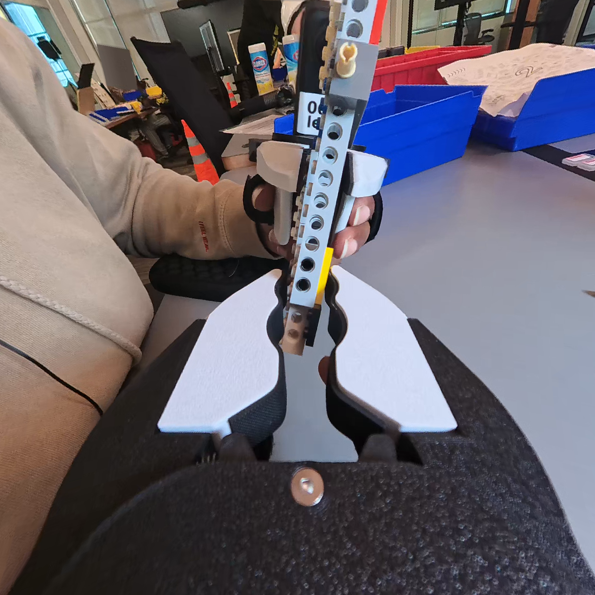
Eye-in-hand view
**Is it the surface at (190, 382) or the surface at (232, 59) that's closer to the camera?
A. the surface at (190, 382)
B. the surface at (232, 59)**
A

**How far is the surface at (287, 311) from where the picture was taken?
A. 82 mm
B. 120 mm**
B

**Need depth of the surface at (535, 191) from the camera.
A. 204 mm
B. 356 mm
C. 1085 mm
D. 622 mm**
B

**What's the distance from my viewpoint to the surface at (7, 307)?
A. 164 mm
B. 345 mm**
A

